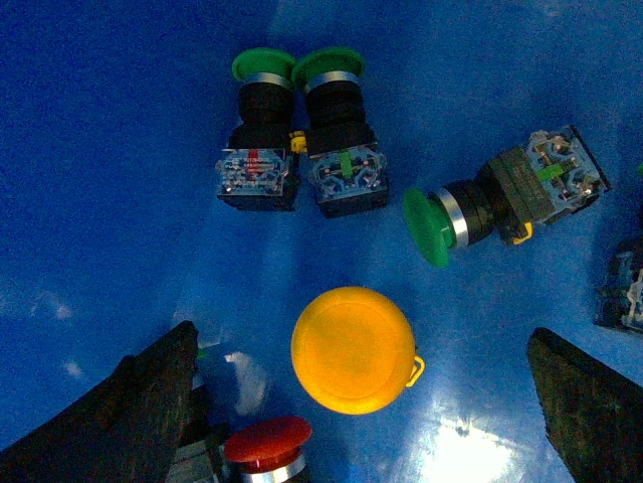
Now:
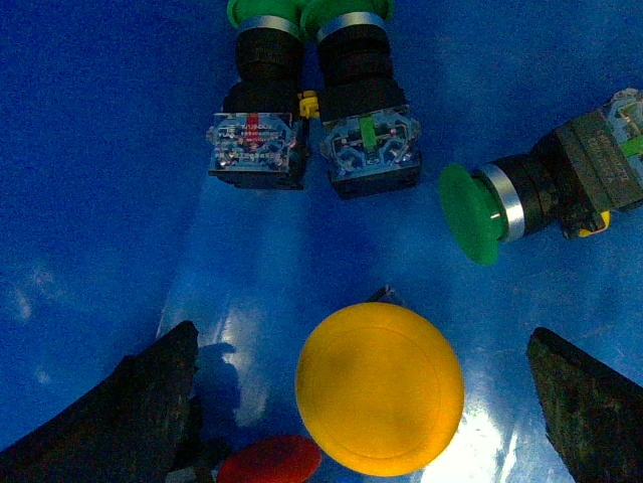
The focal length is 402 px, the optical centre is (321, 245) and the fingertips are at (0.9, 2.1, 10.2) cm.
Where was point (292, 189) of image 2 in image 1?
[286, 211]
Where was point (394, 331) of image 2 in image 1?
[362, 307]
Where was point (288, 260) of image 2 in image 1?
[282, 270]
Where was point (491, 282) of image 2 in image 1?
[448, 283]
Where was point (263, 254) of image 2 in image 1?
[261, 265]
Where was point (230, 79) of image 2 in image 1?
[233, 121]
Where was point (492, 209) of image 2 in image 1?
[443, 223]
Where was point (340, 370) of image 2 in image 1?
[324, 335]
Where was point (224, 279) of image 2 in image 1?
[227, 288]
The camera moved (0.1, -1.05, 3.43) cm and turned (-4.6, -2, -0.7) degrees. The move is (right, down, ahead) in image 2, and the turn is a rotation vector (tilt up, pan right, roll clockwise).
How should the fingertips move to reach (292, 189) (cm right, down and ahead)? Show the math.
In image 1: (286, 211)
Lens distortion: small
With the camera's turn undone = (286, 211) rotated by (4.6, 2, 0.7) degrees = (300, 178)
Shift in y = 178 - 189 = -11 px
Pixels from centre = 178 - 245 = -67 px
Depth = (focal length * move down - pixels from centre * move ahead) / shift = (402 * (-1.05) - (-67) * 3.43) / (-11) = (-422.1 - (-229.81)) / (-11) = -192.29 / (-11) = 17.5 cm
Right of the camera = (x - centre x) * depth / focal length = (292 - 321) * 17.5 / 402 = -1.3 cm
Down from the camera = (y - centre y) * depth / focal length = (189 - 245) * 17.5 / 402 = -2.4 cm
From the fingertips = (right, down, depth) - fingertips = (-1.3, -2.4, 17.5) - (0.9, 2.1, 10.2) = (-2.2, -4.5, 7.3) cm
Would the fingertips close on that exact spot? no
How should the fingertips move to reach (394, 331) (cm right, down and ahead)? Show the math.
In image 1: (362, 307)
Lens distortion: small
With the camera's turn undone = (362, 307) rotated by (4.6, 2, 0.7) degrees = (375, 275)
Shift in y = 275 - 331 = -56 px
Pixels from centre = 275 - 245 = 30 px
Depth = (focal length * move down - pixels from centre * move ahead) / shift = (402 * (-1.05) - 30 * 3.43) / (-56) = (-422.1 - 102.9) / (-56) = -525 / (-56) = 9.4 cm
Right of the camera = (x - centre x) * depth / focal length = (394 - 321) * 9.4 / 402 = 1.7 cm
Down from the camera = (y - centre y) * depth / focal length = (331 - 245) * 9.4 / 402 = 2.0 cm
From the fingertips = (right, down, depth) - fingertips = (1.7, 2.0, 9.4) - (0.9, 2.1, 10.2) = (0.8, -0.1, -0.8) cm
Would the fingertips close on that exact spot? yes
